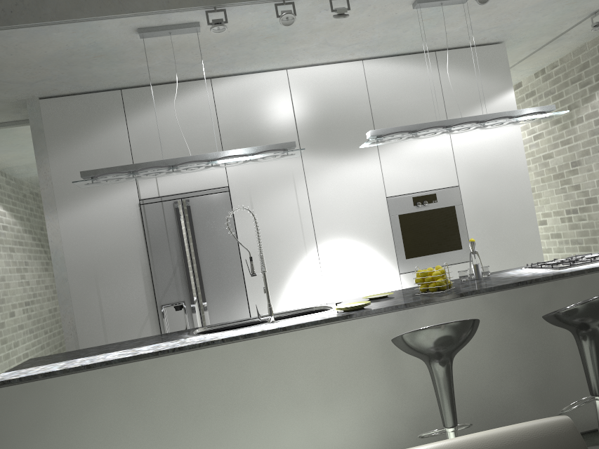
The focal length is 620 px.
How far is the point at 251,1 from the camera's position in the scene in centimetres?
399

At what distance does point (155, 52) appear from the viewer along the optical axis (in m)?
4.63

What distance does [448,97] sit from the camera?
5.73m

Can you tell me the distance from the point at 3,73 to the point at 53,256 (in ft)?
4.89

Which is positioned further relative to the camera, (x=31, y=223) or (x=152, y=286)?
(x=31, y=223)

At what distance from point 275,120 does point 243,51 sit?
755 mm

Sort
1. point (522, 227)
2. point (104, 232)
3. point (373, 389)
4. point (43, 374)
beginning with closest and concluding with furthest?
point (43, 374)
point (373, 389)
point (104, 232)
point (522, 227)

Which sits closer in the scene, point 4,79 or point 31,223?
point 4,79

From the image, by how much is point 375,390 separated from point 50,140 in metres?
3.42

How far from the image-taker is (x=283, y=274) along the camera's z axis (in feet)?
17.8

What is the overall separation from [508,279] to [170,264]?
2.74 metres

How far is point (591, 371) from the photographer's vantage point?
3.21 meters

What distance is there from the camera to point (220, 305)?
5277 mm

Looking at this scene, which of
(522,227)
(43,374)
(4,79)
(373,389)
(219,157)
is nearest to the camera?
(43,374)

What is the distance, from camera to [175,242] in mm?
5259

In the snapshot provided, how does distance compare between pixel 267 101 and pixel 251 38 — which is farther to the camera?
pixel 267 101

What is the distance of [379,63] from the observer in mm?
5656

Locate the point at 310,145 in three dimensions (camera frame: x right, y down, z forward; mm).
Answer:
(94, -698, 5517)

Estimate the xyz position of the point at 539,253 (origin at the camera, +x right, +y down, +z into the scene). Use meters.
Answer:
(2.24, 0.27, 5.76)

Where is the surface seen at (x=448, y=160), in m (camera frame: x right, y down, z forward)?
(1.37, -0.59, 5.69)

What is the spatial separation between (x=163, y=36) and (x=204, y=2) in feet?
1.47

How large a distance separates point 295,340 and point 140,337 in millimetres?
2179

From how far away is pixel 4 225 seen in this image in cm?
573
